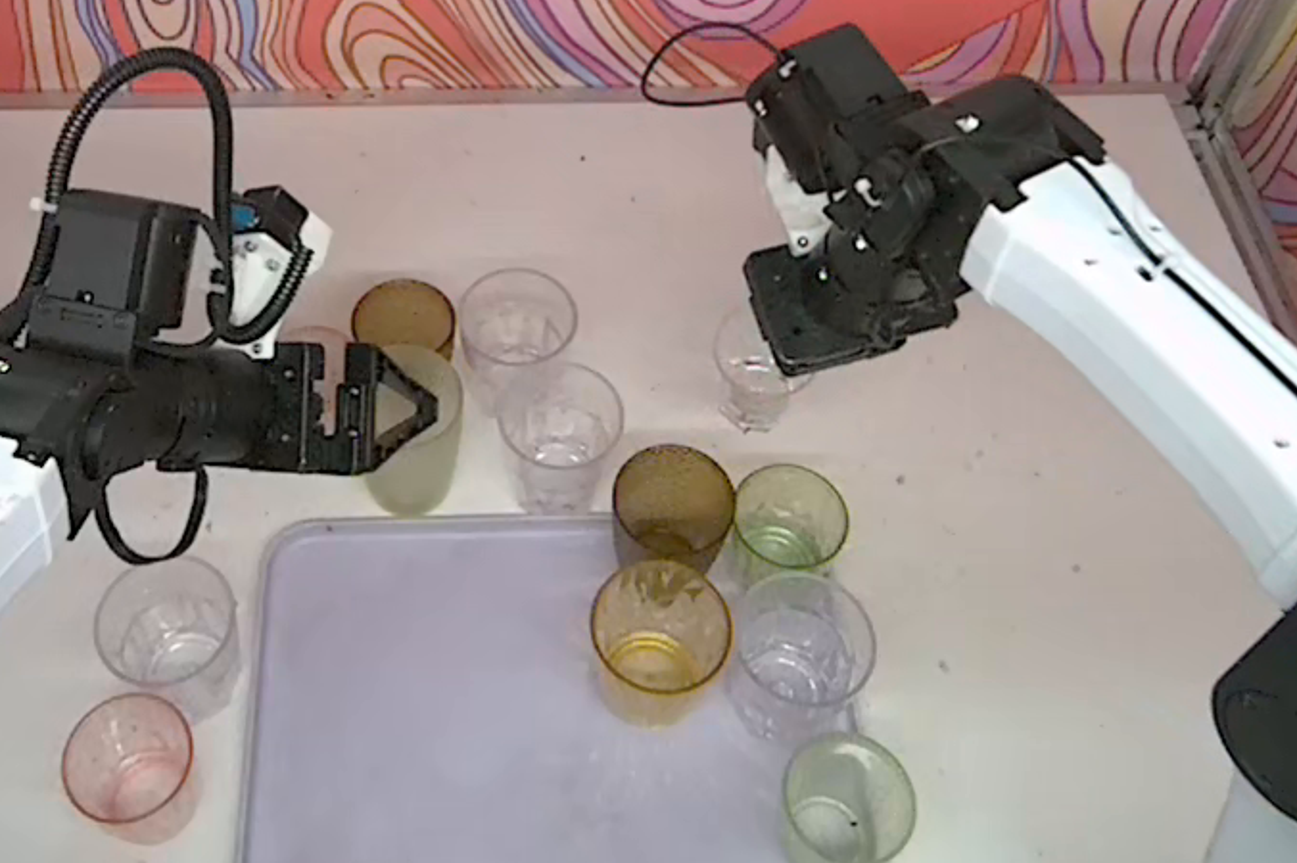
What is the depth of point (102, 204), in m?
0.63
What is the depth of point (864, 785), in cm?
84.5
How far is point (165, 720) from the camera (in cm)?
81.4
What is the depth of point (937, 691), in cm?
90.9
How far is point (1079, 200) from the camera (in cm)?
55.9
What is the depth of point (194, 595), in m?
0.88
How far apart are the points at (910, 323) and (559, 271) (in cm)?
31.0
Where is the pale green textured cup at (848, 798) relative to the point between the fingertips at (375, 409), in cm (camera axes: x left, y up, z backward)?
-28.2, -24.0, -4.3
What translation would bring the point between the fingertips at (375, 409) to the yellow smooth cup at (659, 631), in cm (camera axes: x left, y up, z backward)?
-17.6, -15.9, -11.2
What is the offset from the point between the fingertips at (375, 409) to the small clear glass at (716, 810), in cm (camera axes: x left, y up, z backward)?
-20.4, -25.0, -5.2
